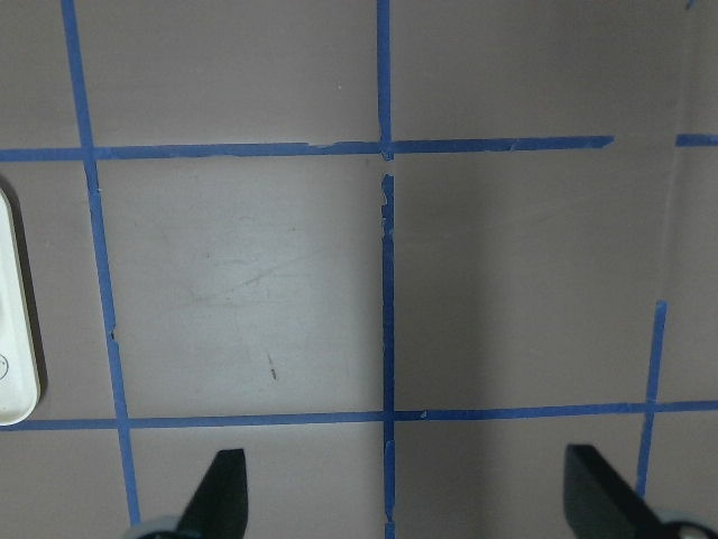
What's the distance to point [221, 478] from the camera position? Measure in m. Maybe 0.127m.
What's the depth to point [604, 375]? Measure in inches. Around 18.6in.
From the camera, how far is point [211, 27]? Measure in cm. Somewhere near 39.8cm.
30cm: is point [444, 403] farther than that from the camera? Yes.
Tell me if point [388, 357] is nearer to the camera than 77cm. Yes.
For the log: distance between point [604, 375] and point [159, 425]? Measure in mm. Close to 406mm.
